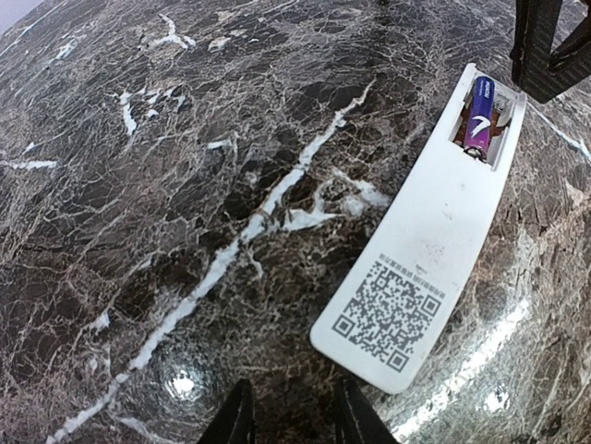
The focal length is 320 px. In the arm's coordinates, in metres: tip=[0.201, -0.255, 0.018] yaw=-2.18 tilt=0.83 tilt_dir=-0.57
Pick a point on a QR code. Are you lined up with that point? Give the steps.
QR code: at (391, 312)
Going straight down, the gripper lands at: (296, 388)
Offset right in the picture ≈ 0.029 m
Offset up in the picture ≈ 0.024 m
Picture right, in the arm's axes = (cos(yaw), sin(yaw)) = (cos(-2.18), sin(-2.18)) = (-0.572, -0.820)
Picture up, in the arm's axes = (-sin(yaw), cos(yaw)) = (0.820, -0.572)
Move = offset right · picture right + offset up · picture up = 0.029 · (-0.572, -0.820) + 0.024 · (0.820, -0.572) = (0.003, -0.038) m
Target = tip + move = (0.201, -0.255) + (0.003, -0.038) = (0.204, -0.293) m
Distance to move = √(0.003² + (-0.038)²) = 0.038 m
Lined up (within 0.02 m)? 0.038 ≥ 0.02, so no
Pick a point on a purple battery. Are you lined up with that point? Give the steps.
Purple battery: at (476, 141)
Going straight down, the gripper lands at: (296, 388)
Offset right in the picture ≈ 0.075 m
Offset up in the picture ≈ 0.085 m
Picture right, in the arm's axes = (cos(yaw), sin(yaw)) = (cos(-2.18), sin(-2.18)) = (-0.572, -0.820)
Picture up, in the arm's axes = (-sin(yaw), cos(yaw)) = (0.820, -0.572)
Move = offset right · picture right + offset up · picture up = 0.075 · (-0.572, -0.820) + 0.085 · (0.820, -0.572) = (0.027, -0.110) m
Target = tip + move = (0.201, -0.255) + (0.027, -0.110) = (0.228, -0.365) m
Distance to move = √(0.027² + (-0.110)²) = 0.113 m
Lined up (within 0.02 m)? 0.113 ≥ 0.02, so no
